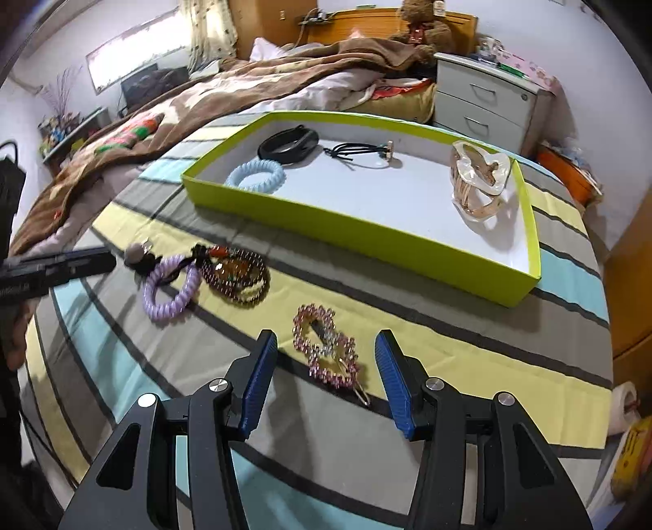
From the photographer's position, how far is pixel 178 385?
11.6 centimetres

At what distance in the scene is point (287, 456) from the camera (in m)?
0.094

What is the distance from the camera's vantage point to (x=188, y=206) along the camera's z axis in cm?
20.9

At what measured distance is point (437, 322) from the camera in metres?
0.126

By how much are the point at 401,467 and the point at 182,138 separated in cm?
68.1

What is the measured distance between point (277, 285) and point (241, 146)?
0.177 meters

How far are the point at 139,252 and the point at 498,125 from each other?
979 millimetres

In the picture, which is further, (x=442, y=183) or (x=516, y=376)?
(x=442, y=183)

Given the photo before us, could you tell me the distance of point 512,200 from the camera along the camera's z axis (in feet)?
0.542

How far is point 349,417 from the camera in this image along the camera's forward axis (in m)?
0.104

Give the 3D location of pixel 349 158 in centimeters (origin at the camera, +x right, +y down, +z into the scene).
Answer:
(2.4, -11.1, 22.2)

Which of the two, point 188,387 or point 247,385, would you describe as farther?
point 188,387

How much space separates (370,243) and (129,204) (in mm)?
297

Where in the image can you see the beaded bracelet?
(238, 275)

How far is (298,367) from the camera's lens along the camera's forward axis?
0.120 metres

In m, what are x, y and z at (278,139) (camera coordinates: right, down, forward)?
(-0.050, -0.146, 0.241)

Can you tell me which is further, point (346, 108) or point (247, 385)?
point (346, 108)

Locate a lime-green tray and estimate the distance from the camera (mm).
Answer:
(367, 241), 140 mm

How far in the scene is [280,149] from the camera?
244 millimetres
